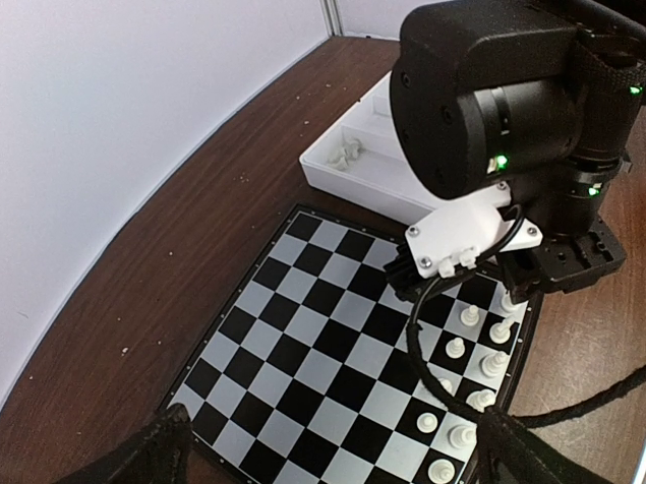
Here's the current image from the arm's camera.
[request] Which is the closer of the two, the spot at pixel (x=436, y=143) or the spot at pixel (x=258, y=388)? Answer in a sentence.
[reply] The spot at pixel (x=436, y=143) is closest.
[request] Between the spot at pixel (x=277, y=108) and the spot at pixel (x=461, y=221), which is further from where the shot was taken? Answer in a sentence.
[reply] The spot at pixel (x=277, y=108) is the farther one.
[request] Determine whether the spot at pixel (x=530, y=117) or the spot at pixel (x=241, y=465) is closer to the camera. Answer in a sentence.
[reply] The spot at pixel (x=530, y=117) is closer.
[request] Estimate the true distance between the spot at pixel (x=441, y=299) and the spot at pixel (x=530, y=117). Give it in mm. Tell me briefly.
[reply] Roughly 222 millimetres.
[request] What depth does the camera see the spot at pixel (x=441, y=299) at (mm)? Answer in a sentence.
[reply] The spot at pixel (x=441, y=299) sits about 289 millimetres away.
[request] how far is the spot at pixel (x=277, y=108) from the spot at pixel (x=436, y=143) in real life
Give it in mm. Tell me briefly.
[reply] Just about 506 millimetres.
